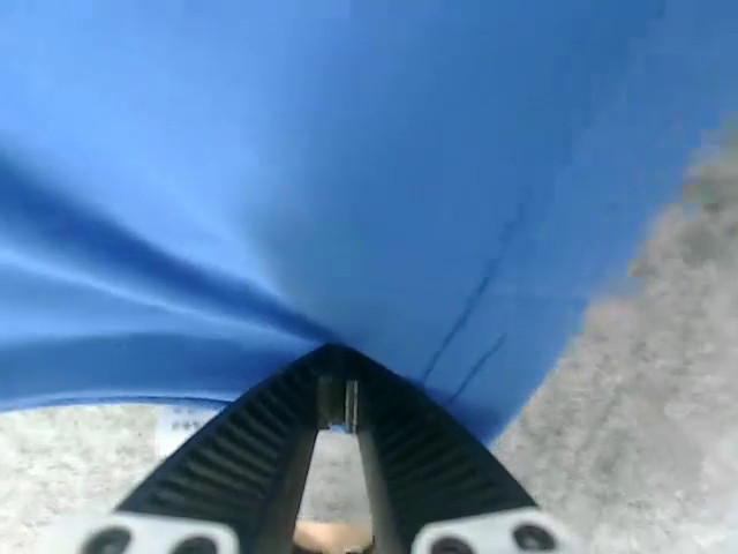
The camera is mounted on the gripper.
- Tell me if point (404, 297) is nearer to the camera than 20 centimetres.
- yep
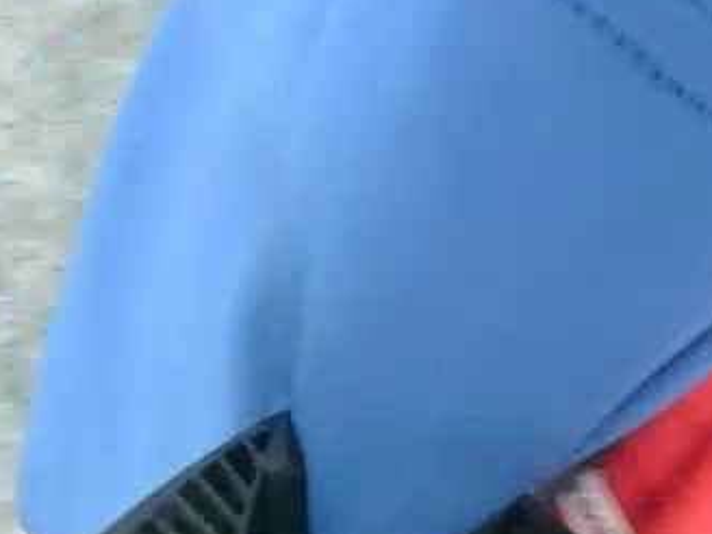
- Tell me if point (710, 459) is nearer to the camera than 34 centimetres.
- yep
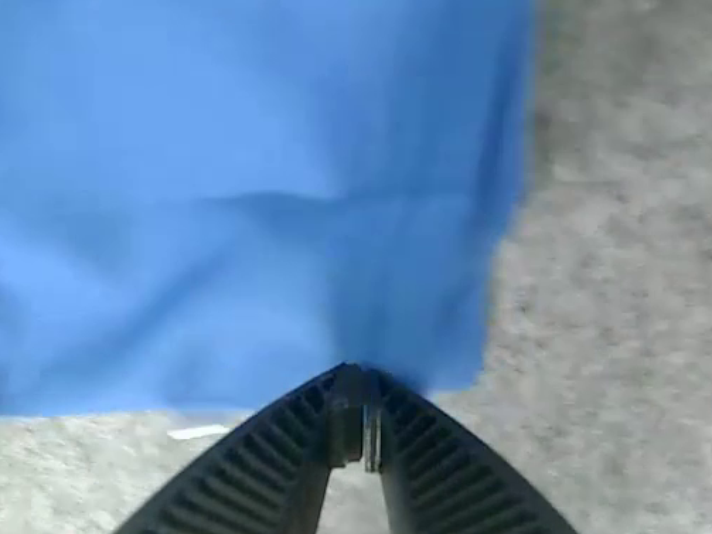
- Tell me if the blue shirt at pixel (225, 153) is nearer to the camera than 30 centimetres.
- yep
